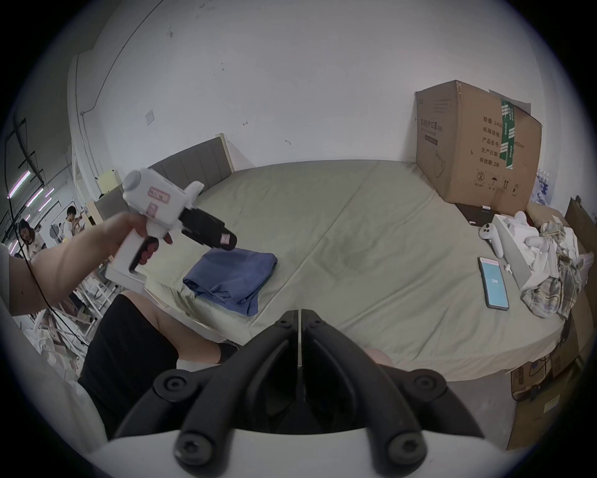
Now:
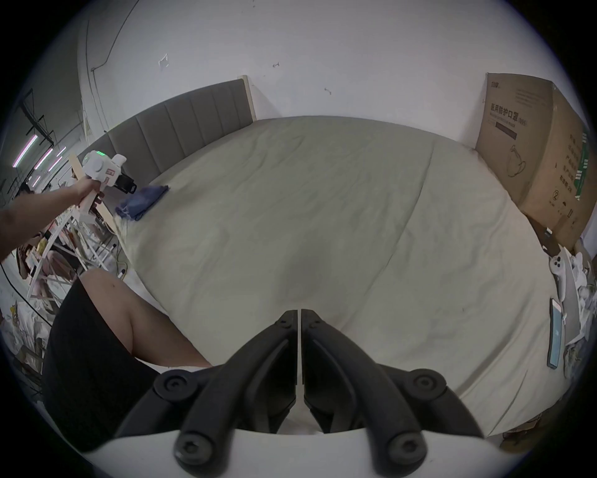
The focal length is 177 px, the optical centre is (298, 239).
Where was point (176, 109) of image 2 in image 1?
[171, 167]
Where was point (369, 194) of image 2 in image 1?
[306, 221]
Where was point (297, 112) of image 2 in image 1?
[266, 162]
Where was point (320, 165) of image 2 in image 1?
[278, 208]
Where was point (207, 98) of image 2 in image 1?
[193, 157]
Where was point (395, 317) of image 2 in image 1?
[312, 279]
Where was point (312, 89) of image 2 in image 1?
[276, 141]
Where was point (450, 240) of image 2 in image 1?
[355, 237]
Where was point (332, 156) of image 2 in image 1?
[287, 200]
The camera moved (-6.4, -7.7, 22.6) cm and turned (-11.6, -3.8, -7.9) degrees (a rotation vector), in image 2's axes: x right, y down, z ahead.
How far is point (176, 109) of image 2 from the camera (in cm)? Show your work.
Same point in image 1: (171, 167)
Lens distortion: too large to triangulate
Estimated depth ≈ 60.3 cm
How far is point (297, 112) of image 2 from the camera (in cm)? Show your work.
Same point in image 1: (266, 162)
Lens distortion: too large to triangulate
Estimated depth ≈ 99.6 cm
